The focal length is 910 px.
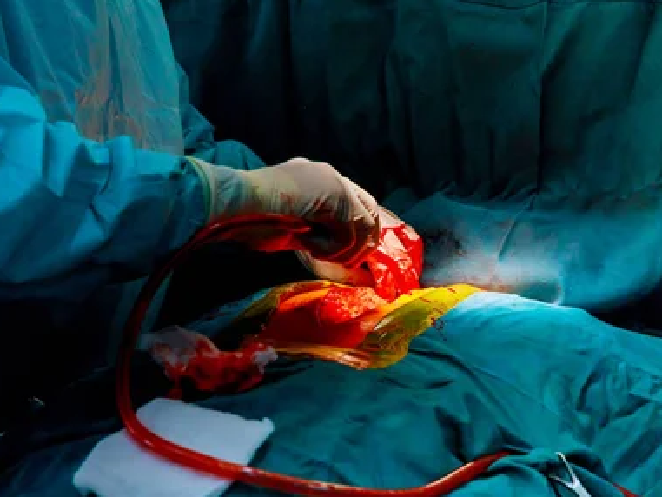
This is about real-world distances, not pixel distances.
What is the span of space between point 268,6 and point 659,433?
1.00 meters

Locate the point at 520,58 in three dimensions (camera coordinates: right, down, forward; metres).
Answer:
(0.32, -0.32, 1.53)

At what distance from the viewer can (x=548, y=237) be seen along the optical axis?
4.99ft

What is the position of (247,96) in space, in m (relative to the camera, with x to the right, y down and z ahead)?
(-0.15, -0.28, 1.69)

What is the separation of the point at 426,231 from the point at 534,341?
0.49 meters

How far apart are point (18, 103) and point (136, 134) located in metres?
0.37

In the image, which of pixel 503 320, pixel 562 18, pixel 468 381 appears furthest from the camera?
pixel 562 18

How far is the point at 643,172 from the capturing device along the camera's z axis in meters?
1.48

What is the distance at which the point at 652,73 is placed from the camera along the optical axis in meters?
1.46

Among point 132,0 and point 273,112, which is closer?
point 132,0

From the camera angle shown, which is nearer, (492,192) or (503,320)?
(503,320)

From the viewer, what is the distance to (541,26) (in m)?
1.51

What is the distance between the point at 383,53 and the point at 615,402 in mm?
797

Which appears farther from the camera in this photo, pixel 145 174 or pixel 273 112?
pixel 273 112

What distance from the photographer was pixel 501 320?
1.20 meters

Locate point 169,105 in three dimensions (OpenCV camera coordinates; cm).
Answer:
(-22, -20, 129)

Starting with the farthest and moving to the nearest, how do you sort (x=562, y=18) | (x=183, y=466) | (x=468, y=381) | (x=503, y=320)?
1. (x=562, y=18)
2. (x=503, y=320)
3. (x=468, y=381)
4. (x=183, y=466)

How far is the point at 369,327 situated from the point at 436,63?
1.92ft

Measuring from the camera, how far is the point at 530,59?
1522 mm

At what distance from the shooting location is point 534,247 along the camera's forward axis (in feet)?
5.00

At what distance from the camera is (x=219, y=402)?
3.03 feet

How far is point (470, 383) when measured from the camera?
101 cm

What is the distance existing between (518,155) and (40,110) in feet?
3.16
